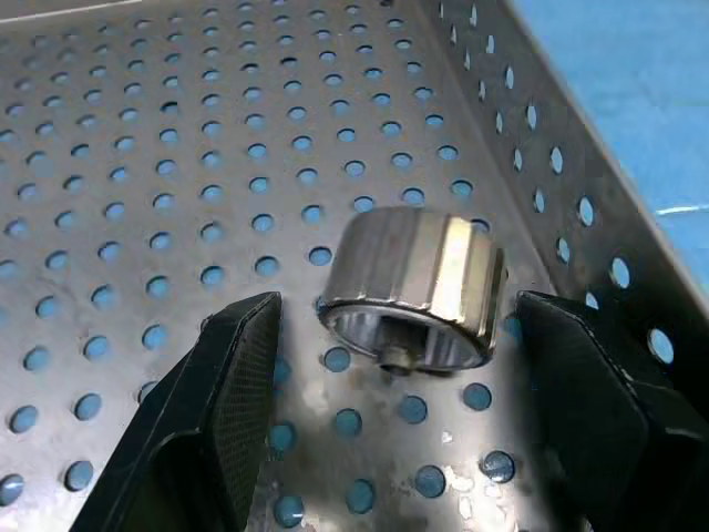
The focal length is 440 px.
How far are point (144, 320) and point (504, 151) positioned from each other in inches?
4.23

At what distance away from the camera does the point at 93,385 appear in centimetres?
10.3

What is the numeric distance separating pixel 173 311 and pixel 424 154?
0.08 metres

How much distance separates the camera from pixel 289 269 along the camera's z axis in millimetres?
116

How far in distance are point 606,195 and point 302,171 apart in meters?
0.08

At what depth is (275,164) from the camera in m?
0.13

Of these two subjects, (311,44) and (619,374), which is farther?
(311,44)

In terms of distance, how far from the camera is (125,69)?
6.40 inches

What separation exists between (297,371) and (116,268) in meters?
0.06

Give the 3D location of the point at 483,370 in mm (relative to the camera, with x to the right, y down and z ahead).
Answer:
(31, 22, 98)

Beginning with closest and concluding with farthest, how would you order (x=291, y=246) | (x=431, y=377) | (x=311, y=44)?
(x=431, y=377)
(x=291, y=246)
(x=311, y=44)

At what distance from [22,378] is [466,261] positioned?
10.6cm

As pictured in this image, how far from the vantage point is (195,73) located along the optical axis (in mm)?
159

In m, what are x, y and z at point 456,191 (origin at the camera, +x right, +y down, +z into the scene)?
(0.032, -0.023, 0.126)

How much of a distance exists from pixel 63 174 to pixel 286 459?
11.3cm

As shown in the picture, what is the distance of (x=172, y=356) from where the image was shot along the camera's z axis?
0.11 m

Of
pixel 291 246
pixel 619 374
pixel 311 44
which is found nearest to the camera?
pixel 619 374

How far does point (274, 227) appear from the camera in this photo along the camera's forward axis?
12.2 centimetres

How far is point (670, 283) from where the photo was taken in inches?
2.77

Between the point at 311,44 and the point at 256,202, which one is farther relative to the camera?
the point at 311,44

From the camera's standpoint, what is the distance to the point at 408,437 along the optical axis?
0.09 meters

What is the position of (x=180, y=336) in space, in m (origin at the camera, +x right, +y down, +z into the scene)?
(-0.041, 0.016, 0.109)

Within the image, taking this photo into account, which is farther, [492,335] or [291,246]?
[291,246]
